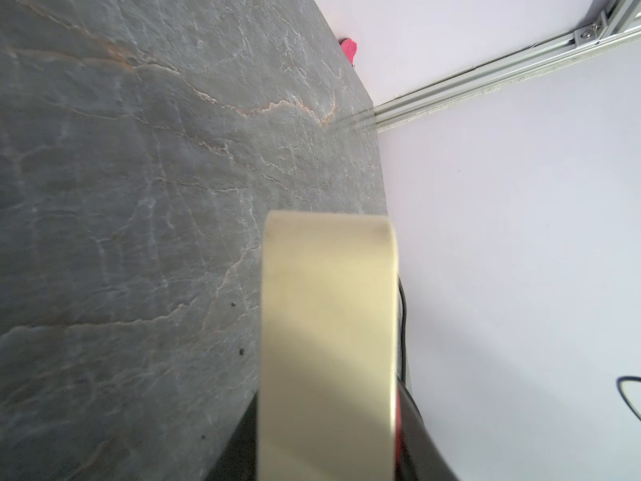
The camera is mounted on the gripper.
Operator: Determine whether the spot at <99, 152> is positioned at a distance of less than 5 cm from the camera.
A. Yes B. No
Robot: B.
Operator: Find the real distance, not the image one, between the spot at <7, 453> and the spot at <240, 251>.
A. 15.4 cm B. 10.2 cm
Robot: B.
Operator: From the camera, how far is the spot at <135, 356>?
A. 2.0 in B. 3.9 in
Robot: B.
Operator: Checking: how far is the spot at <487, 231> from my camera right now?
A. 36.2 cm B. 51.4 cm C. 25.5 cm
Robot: B.
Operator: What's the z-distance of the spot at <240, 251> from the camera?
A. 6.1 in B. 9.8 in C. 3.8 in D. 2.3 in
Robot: A.
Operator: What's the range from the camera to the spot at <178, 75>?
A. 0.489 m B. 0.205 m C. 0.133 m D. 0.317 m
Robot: C.
